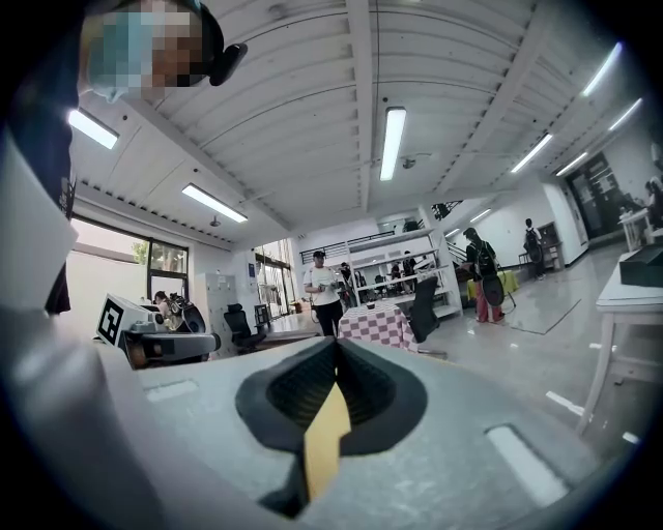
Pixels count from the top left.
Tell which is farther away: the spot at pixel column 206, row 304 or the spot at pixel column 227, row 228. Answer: The spot at pixel column 227, row 228
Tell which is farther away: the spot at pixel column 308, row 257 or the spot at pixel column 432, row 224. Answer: The spot at pixel column 308, row 257
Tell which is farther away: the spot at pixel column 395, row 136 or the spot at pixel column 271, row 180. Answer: The spot at pixel column 271, row 180
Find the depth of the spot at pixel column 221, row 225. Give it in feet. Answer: 10.3ft
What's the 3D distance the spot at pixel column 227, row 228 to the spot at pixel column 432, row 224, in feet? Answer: 16.2ft
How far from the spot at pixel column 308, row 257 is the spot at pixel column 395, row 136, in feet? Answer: 13.2ft
